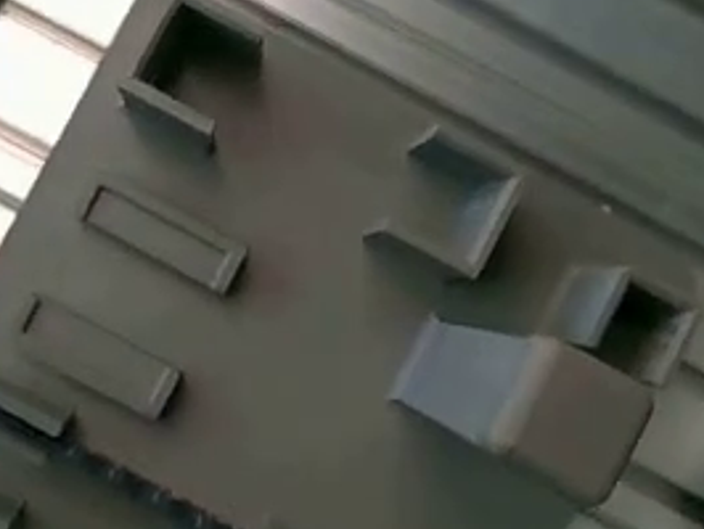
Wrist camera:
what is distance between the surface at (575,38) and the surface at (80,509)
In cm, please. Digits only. 23.9
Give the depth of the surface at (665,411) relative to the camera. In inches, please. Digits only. 15.3
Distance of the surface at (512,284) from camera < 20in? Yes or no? Yes.
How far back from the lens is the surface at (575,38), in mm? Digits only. 383
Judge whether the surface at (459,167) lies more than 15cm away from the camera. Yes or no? Yes.
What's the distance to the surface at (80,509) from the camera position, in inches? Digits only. 13.8
